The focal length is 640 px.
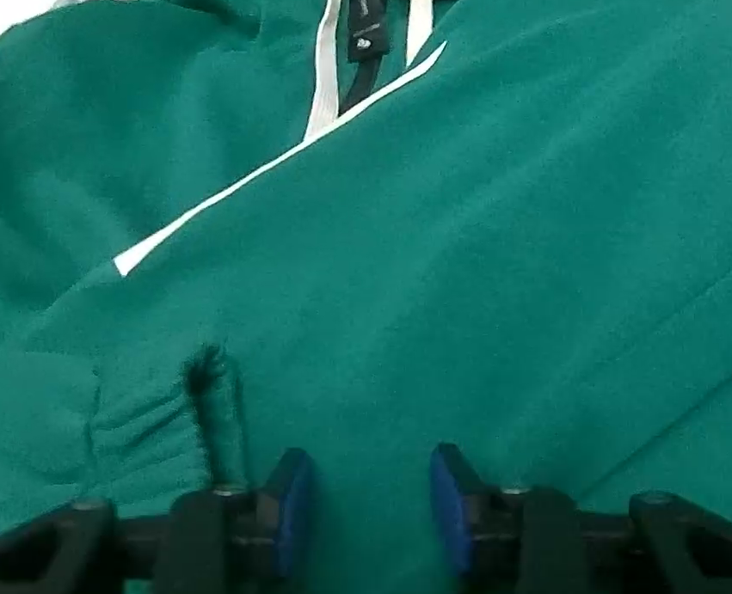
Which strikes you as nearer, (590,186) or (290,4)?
(590,186)

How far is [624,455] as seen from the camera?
14.0cm

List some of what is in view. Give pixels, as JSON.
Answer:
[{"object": "green hooded sweatshirt", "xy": [447, 227]}]

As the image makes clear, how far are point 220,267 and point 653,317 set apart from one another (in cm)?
14.5

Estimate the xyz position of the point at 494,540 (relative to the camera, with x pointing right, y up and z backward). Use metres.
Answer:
(0.020, -0.037, -0.091)

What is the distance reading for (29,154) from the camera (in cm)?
32.2

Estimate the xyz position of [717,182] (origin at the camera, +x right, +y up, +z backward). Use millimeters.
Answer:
(100, 34, -161)

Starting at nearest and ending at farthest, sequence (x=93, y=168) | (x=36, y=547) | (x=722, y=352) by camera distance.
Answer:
(x=36, y=547) → (x=722, y=352) → (x=93, y=168)

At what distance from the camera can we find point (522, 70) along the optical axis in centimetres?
22.4

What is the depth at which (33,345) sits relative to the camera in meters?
0.228

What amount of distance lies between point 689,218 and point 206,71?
31.1 centimetres

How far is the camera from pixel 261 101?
1.156ft

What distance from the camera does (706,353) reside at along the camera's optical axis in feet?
0.462

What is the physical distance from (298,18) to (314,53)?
1.91 inches

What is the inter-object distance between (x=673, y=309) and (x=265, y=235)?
0.455ft

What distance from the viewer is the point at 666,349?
144 millimetres

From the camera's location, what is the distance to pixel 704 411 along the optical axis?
0.139 meters
